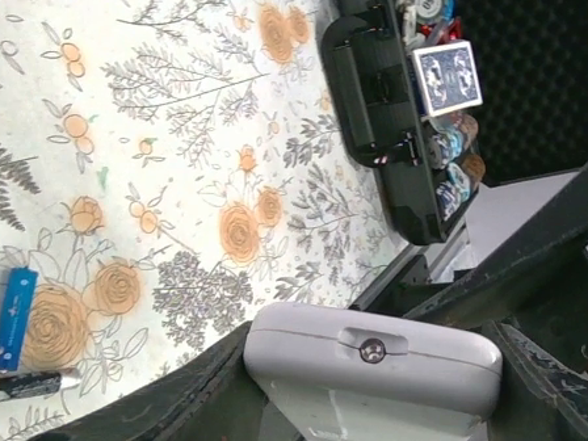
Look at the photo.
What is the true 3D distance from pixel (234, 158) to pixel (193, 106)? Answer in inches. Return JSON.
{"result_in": 1.7}

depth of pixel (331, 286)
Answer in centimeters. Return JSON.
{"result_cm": 48.4}

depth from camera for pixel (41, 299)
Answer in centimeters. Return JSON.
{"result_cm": 27.0}

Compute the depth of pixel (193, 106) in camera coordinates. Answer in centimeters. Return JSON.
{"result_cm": 37.3}

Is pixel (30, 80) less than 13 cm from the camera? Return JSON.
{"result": false}

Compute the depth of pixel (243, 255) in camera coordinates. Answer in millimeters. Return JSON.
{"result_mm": 392}

